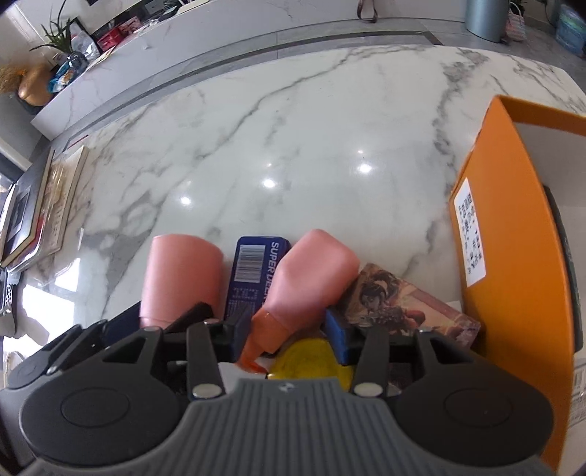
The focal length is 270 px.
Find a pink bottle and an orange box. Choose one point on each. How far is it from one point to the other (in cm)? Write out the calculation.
Pink bottle: pixel (312, 276), depth ~ 16.1 cm
Orange box: pixel (515, 275), depth ~ 9.6 cm
Offset in the image plane ~ 9.4 cm
Depth offset = 16.1 - 9.6 = 6.5 cm
Straight-line distance = sqrt(offset in the image plane**2 + depth offset**2) = sqrt(9.4**2 + 6.5**2) = 11.4 cm
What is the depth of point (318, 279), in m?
0.160
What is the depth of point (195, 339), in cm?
8.0
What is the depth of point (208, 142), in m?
0.291
